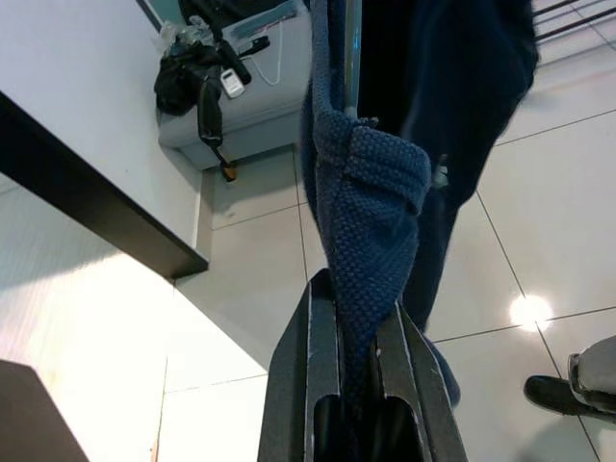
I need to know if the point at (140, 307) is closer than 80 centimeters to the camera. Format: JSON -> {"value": false}
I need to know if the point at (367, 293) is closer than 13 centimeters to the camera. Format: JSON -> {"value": true}
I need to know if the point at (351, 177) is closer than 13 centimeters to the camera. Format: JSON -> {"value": true}
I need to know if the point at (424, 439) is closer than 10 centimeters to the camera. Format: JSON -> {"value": true}
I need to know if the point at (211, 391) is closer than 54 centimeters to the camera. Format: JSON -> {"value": false}
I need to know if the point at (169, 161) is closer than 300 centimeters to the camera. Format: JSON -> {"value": true}
